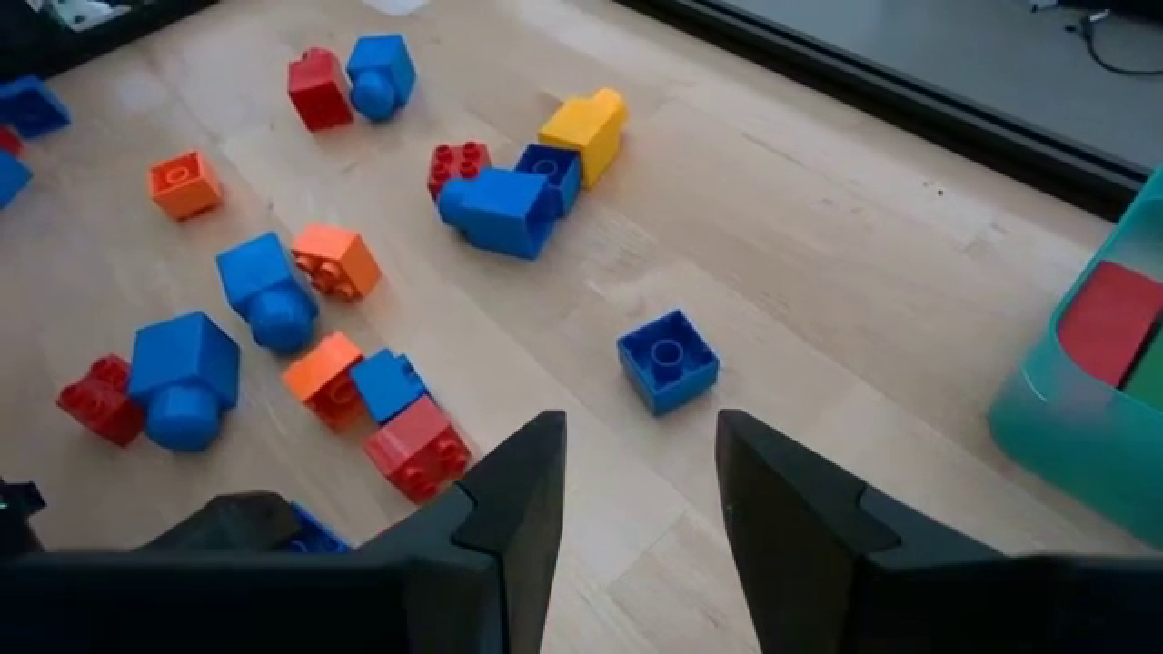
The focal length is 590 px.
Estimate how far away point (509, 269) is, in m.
0.314
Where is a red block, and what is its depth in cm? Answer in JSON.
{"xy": [317, 82], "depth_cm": 38.3}
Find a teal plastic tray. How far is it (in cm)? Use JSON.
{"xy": [1076, 429], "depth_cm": 19.3}
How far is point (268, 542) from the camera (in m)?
0.173
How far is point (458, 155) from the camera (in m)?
0.343
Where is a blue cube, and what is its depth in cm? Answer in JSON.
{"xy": [667, 356], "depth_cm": 25.4}
